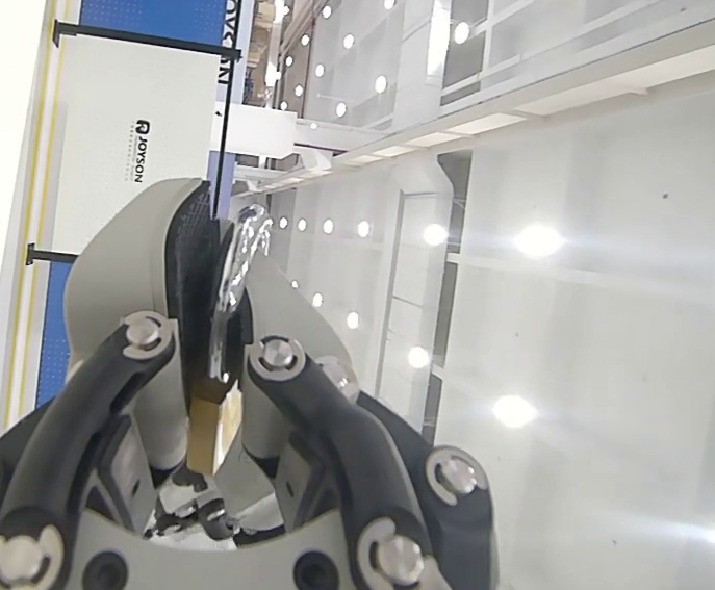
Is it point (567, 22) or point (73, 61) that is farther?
point (567, 22)

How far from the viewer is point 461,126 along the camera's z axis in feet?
28.989

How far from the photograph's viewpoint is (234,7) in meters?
2.841

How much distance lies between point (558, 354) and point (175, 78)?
23.585ft

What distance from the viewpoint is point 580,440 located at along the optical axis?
7.605m

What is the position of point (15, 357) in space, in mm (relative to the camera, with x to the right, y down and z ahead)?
(-2178, 444, 2854)

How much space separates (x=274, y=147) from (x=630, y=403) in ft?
24.109

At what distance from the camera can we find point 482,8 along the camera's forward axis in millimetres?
9231

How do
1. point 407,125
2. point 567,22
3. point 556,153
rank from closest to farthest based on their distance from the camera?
point 567,22, point 556,153, point 407,125

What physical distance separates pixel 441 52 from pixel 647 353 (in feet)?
19.718

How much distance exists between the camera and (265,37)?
10718mm

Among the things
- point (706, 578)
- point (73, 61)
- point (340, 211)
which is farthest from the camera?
point (340, 211)

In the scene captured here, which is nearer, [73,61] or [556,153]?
[73,61]

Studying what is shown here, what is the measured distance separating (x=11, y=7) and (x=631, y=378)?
8361 millimetres

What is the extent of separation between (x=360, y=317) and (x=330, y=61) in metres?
5.942

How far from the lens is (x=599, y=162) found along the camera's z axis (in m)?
8.276

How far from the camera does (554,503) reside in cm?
780.1

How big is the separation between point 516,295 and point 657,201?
230.8 cm

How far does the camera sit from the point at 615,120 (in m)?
8.025

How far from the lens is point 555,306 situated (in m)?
8.478

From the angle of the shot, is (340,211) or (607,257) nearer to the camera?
(607,257)

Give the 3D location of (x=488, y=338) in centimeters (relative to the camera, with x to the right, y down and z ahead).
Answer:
(210.4, 69.4, 919.7)

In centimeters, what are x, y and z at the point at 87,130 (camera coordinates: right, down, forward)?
(-160.5, -99.0, 267.0)
